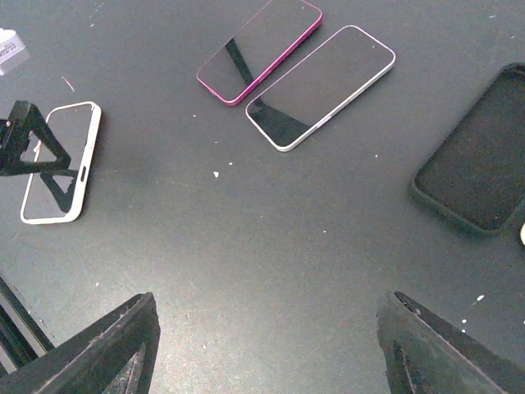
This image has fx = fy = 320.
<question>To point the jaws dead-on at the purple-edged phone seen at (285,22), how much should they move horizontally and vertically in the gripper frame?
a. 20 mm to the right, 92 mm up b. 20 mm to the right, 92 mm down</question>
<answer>a.</answer>
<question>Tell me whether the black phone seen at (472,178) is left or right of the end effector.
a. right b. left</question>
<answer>a.</answer>
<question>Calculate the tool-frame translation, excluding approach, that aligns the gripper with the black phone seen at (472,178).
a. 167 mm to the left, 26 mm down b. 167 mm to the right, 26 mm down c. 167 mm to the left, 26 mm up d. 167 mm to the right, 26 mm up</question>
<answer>b.</answer>
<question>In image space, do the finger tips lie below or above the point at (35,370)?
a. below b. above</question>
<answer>b.</answer>
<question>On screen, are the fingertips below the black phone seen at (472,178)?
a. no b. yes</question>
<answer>b.</answer>
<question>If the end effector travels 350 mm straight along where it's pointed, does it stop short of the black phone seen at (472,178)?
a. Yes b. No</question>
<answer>b.</answer>
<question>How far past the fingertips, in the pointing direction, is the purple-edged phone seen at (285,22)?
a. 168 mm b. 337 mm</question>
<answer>b.</answer>
